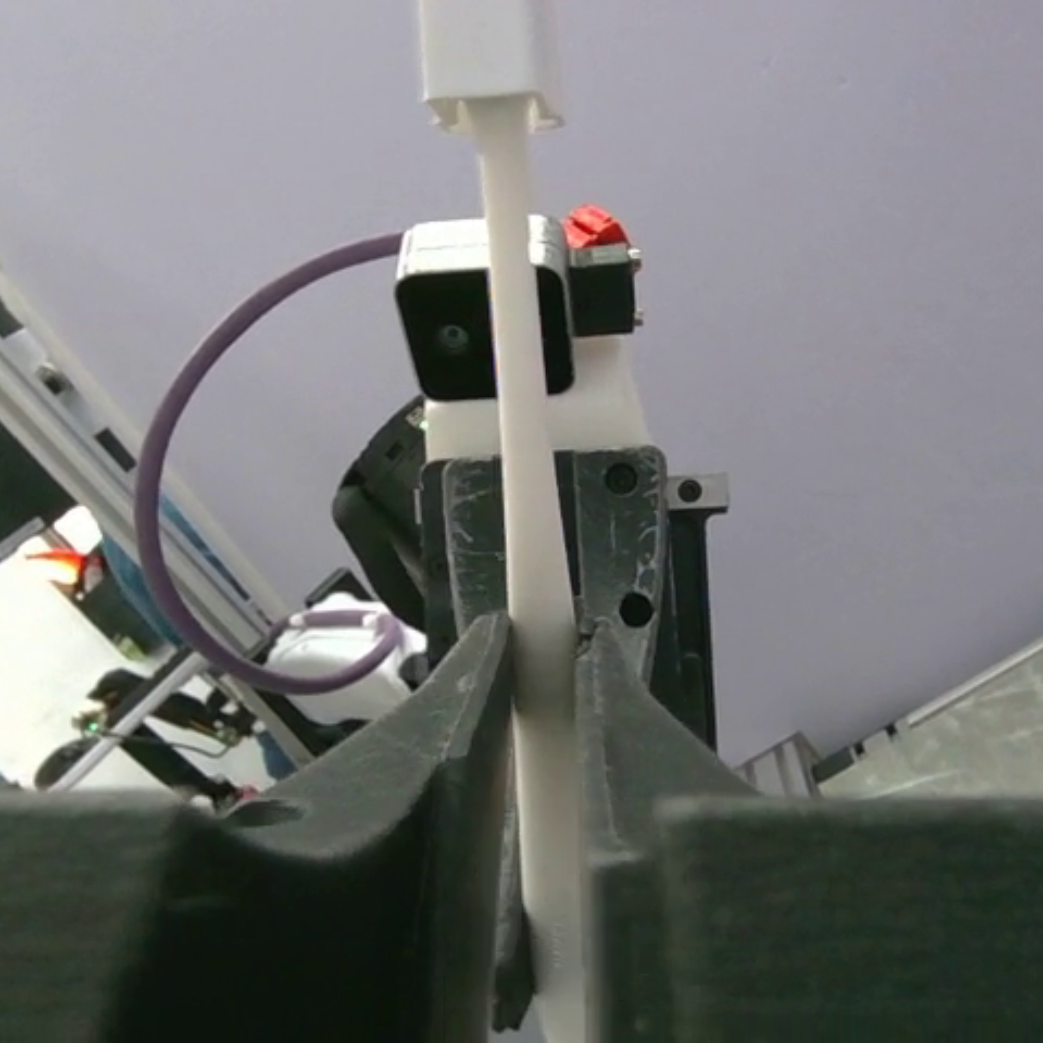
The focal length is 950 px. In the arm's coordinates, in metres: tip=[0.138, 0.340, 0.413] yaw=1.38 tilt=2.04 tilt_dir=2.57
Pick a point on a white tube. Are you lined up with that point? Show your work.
White tube: at (542, 618)
Where the gripper would land if lowered straight down: below the picture
Error right in the picture ≈ 0.004 m
Error up in the picture ≈ -0.008 m (measured in the arm's xy plane; from this camera angle, the point appears above the landing spot)
Picture right, in the arm's axes = (cos(yaw), sin(yaw)) = (cos(1.38), sin(1.38)) = (0.190, 0.982)
Picture up, in the arm's axes = (-sin(yaw), cos(yaw)) = (-0.982, 0.190)
Move = error right * picture right + error up * picture up = 0.004 * (0.190, 0.982) + (-0.008) * (-0.982, 0.190) = (0.009, 0.002) m
Target = tip + move = (0.138, 0.340) + (0.009, 0.002) = (0.147, 0.342) m
Distance to move = sqrt(0.009^2 + 0.002^2) = 0.009 m
Lined up (within 0.02 m)? 0.009 < 0.02, so yes
